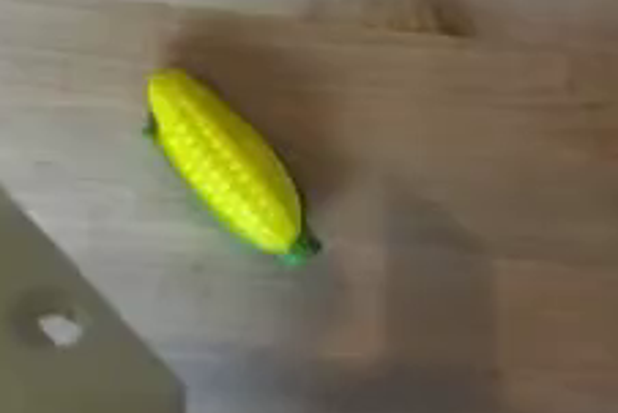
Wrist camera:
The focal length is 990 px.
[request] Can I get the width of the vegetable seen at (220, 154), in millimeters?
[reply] The vegetable seen at (220, 154) is approximately 31 millimeters in width.
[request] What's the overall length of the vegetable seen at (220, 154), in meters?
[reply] The real-world length of the vegetable seen at (220, 154) comes to approximately 0.094 meters.
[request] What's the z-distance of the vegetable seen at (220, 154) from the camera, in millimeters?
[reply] Along the camera's viewing axis, the vegetable seen at (220, 154) is 376 millimeters out.
